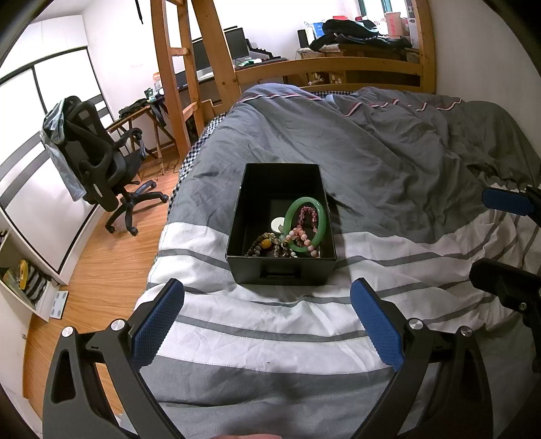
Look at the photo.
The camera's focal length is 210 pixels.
**Question:** Report the point-to-point distance between the surface at (147, 234) and the black box @ (281, 270). Use a full sentence.
**Answer:** Measured in 3D, the distance from the surface at (147, 234) to the black box @ (281, 270) is 132.5 centimetres.

**Question:** Q: distance between the surface at (280, 117) and the bed @ (271, 338)? Use a full sentence.
**Answer:** distance from the surface at (280, 117) to the bed @ (271, 338) is roughly 50.8 centimetres

**Question:** Find the distance between the bed @ (271, 338) and the camera. Use a full sentence.
**Answer:** The distance between the lens and the bed @ (271, 338) is 19.2 centimetres.

**Question:** what is distance of the surface at (147, 234) to the camera
Use a full sentence.
**Answer:** The range from the camera to the surface at (147, 234) is 125.5 centimetres.

**Question:** Looking at this photo, what's the depth of the surface at (409, 151)? Use a full sentence.
**Answer:** The distance from the camera to the surface at (409, 151) is 33.4 centimetres.

**Question:** How far back from the lens is the black box @ (281, 270)? Use a full sentence.
**Answer:** The black box @ (281, 270) has a depth from the camera of 22.8 centimetres.

**Question:** Guess how far the surface at (280, 117) is from the lens. Use a full sentence.
**Answer:** In camera coordinates, the surface at (280, 117) has a depth of 50.1 centimetres.

**Question:** Give me the depth of the surface at (261, 344). Use a full sentence.
**Answer:** The surface at (261, 344) is at a depth of 18.2 centimetres.

